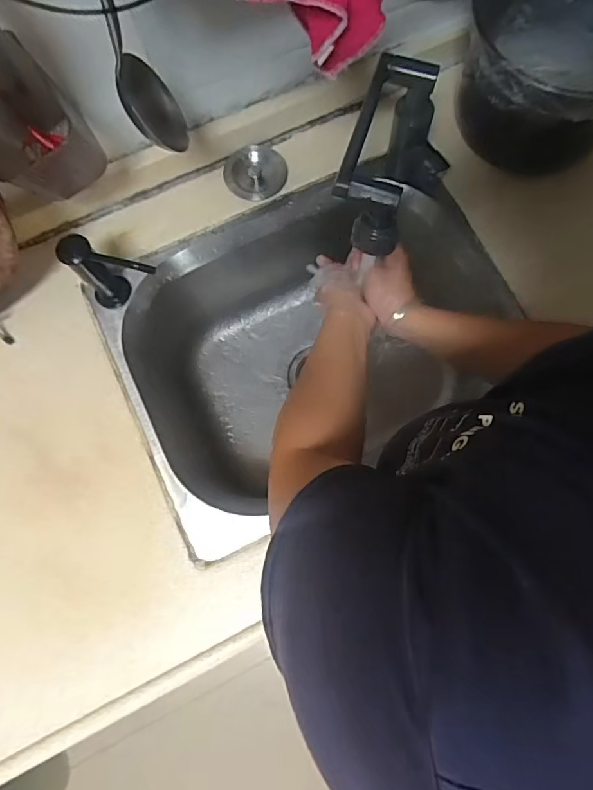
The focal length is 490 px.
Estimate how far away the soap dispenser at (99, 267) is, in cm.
58.6
